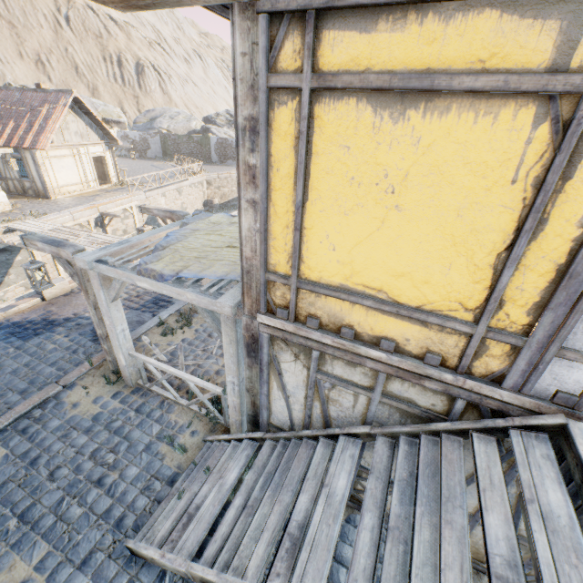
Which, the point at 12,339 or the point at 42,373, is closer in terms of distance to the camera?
the point at 42,373

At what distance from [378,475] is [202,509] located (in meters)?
2.41

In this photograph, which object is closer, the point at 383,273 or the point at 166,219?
the point at 383,273

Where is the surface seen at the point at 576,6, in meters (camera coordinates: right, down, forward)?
(1.55, -1.55, 1.59)

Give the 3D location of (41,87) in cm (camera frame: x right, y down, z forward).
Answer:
(-1600, -1303, 1866)

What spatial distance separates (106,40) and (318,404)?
83128mm

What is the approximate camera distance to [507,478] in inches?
121

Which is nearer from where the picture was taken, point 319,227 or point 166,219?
point 319,227

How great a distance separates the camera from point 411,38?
1.92 meters

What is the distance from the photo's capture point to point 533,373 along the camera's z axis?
2518mm

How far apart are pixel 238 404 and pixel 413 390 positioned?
295cm

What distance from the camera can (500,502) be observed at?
2.26 m

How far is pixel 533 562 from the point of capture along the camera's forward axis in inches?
93.5

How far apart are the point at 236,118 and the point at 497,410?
3.64 meters

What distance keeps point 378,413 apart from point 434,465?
80 cm

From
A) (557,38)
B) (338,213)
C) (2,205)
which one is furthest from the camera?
(2,205)

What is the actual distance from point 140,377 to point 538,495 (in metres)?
6.67

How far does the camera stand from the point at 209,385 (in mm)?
5258

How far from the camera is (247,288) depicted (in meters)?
3.50

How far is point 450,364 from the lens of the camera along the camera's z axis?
2842 mm

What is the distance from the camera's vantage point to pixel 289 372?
380 centimetres

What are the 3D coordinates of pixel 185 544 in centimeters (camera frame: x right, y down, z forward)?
(-126, 301, 347)

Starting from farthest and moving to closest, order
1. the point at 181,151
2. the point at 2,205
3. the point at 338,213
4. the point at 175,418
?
the point at 181,151 → the point at 2,205 → the point at 175,418 → the point at 338,213
